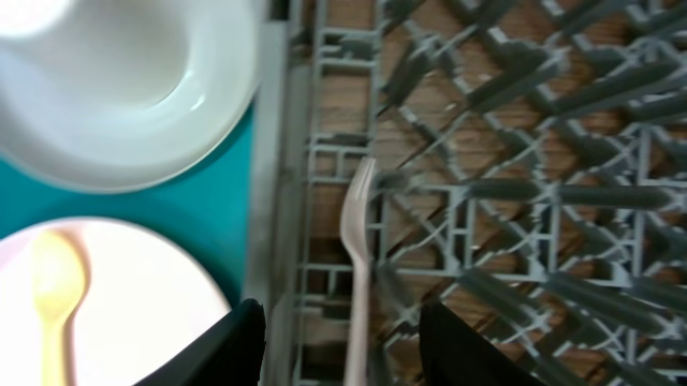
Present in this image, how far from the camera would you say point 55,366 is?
217mm

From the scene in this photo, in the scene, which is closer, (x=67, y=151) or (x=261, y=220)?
(x=261, y=220)

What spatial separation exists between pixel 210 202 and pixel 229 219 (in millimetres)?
16

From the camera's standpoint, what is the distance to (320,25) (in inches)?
8.23

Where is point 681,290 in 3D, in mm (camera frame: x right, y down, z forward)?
(208, 60, 211)

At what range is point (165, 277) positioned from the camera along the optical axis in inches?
8.38

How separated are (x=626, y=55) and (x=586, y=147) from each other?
63 millimetres

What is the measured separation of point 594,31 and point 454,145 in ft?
0.382

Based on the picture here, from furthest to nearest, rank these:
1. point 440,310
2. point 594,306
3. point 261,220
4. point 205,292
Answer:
point 205,292 → point 594,306 → point 261,220 → point 440,310

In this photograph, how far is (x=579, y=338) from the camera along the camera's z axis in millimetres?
211

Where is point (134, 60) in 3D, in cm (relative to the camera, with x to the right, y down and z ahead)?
(-10.9, -7.0, 18.3)

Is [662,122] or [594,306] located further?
[662,122]

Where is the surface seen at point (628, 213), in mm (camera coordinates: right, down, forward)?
(177, 14, 211)

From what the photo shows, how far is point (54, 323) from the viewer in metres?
0.217

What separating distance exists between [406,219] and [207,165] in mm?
129

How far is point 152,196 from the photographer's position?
221 mm

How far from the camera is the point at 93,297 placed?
21.7 centimetres

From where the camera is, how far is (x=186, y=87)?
0.726 ft

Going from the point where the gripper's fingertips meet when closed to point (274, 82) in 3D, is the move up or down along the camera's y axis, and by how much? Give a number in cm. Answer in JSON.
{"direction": "up", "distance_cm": 7.4}

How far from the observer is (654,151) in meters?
0.217

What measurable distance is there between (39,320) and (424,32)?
302mm

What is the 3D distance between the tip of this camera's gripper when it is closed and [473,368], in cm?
4.2

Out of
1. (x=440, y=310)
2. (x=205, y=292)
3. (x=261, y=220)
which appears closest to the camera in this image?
(x=440, y=310)

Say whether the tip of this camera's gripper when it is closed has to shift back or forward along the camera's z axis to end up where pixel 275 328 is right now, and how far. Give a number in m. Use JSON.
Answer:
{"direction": "forward", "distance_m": 0.040}

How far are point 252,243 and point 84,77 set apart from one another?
5.56 inches

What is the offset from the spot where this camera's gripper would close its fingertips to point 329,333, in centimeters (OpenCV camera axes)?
(-0.7, 5.2, 11.7)
